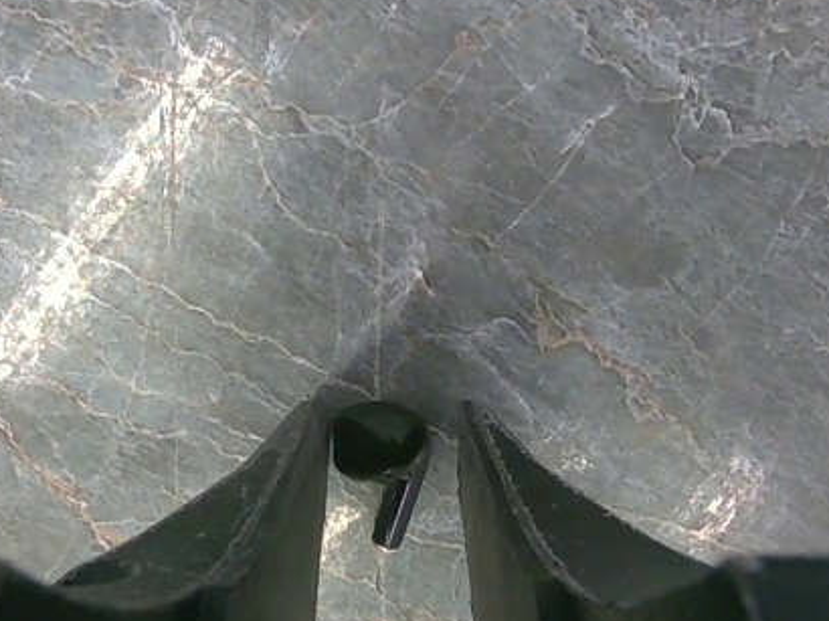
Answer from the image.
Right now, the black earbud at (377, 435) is 4 mm from the gripper tips.
